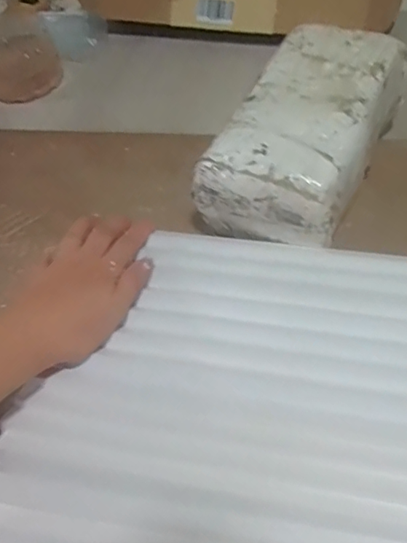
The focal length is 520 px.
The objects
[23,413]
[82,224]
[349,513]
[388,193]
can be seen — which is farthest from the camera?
[388,193]

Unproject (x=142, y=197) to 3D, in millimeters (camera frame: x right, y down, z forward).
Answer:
(-63, -77, 542)

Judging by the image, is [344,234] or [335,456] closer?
[335,456]

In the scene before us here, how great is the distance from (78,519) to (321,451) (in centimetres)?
15.6

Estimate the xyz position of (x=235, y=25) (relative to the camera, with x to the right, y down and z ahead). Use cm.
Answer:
(4.2, -32.2, 68.7)

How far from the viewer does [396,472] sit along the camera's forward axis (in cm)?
31.1

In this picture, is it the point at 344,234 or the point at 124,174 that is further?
the point at 124,174

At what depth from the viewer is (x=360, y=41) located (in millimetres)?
488

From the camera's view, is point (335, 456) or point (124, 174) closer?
point (335, 456)

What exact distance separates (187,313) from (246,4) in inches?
18.13

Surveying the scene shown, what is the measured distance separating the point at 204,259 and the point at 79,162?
220 millimetres

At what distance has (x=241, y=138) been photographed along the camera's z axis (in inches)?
16.25

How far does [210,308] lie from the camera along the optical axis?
41.6 centimetres

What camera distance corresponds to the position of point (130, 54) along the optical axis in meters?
0.712

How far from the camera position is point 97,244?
1.408 ft

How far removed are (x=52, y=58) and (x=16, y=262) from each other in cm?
31.4

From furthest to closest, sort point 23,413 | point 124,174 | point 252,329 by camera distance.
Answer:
point 124,174, point 252,329, point 23,413

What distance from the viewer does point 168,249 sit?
1.462 ft

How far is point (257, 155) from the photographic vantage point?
15.96 inches

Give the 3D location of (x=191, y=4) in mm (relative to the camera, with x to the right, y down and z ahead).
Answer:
(-16, -344, 680)

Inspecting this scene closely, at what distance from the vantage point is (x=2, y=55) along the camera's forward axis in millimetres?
668

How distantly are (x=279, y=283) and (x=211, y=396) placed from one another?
11.6 cm

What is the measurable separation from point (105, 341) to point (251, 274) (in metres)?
0.131
